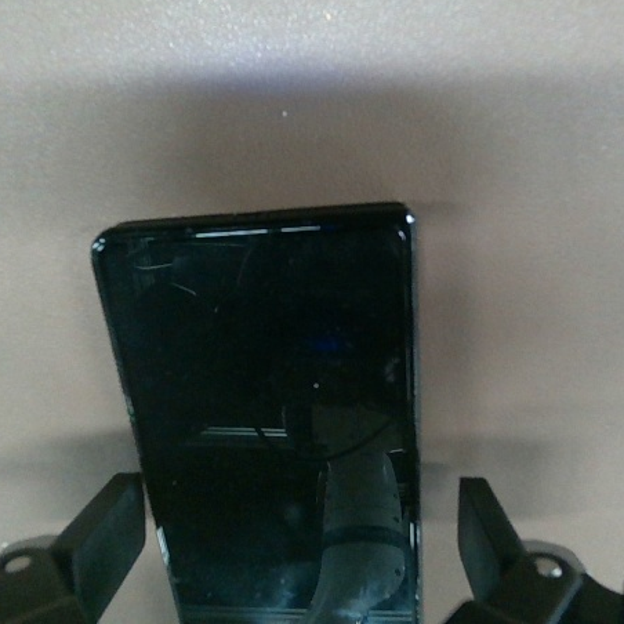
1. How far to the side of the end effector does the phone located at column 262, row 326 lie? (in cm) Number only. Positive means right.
-0.7
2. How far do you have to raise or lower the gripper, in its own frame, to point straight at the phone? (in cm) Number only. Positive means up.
5.7
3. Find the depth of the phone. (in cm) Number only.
12.0
